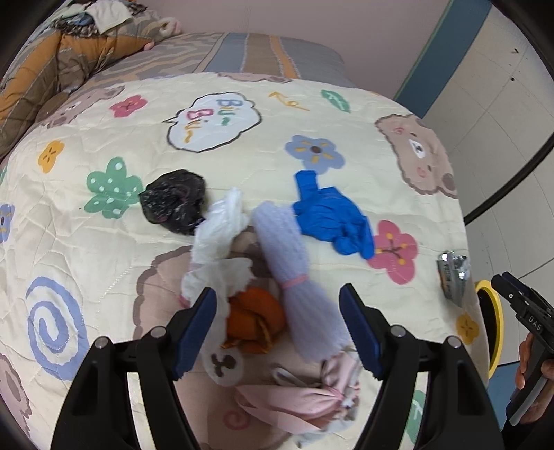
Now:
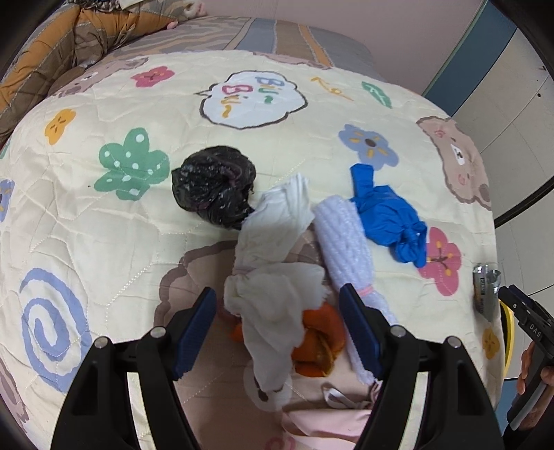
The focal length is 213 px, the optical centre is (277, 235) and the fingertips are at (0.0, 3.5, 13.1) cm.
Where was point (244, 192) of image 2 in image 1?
[196, 206]
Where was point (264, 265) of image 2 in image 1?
[209, 262]
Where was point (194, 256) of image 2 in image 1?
[162, 259]
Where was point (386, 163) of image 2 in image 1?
[331, 167]
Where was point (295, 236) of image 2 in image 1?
[230, 237]
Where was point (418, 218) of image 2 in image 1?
[361, 213]
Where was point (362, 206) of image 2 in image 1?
[303, 208]
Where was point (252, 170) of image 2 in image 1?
[200, 188]
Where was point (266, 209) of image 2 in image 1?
[211, 218]
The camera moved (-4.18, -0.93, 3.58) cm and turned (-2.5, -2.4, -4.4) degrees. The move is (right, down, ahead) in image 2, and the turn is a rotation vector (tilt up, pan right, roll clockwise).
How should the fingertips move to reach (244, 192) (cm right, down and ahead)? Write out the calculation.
Same point in image 1: (196, 206)
Lens distortion: too large to triangulate
Depth ≈ 15.1 cm
Right of the camera = (x - centre x) × depth / focal length = (244 - 277) × 15.1 / 213 = -2.3 cm
Down from the camera = (y - centre y) × depth / focal length = (192 - 235) × 15.1 / 213 = -3.0 cm
Offset = (right, down, depth) - fingertips = (-2.3, -3.0, 15.1) - (0.0, 3.5, 13.1) = (-2.3, -6.5, 2.0) cm
Between the fingers? no
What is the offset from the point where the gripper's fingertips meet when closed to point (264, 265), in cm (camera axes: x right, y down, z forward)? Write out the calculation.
Same point in image 1: (209, 262)
Lens distortion: too large to triangulate
Depth ≈ 13.7 cm
Right of the camera = (x - centre x) × depth / focal length = (264 - 277) × 13.7 / 213 = -0.8 cm
Down from the camera = (y - centre y) × depth / focal length = (265 - 235) × 13.7 / 213 = 1.9 cm
Offset = (right, down, depth) - fingertips = (-0.8, 1.9, 13.7) - (0.0, 3.5, 13.1) = (-0.8, -1.6, 0.6) cm
Between the fingers? maybe
